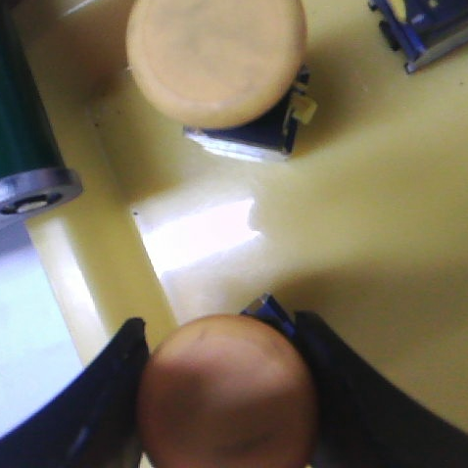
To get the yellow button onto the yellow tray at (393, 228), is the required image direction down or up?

Down.

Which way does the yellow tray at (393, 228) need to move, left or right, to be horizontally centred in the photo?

Left.

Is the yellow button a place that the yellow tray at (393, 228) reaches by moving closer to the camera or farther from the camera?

Closer.

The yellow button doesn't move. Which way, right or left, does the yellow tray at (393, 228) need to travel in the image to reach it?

Left.

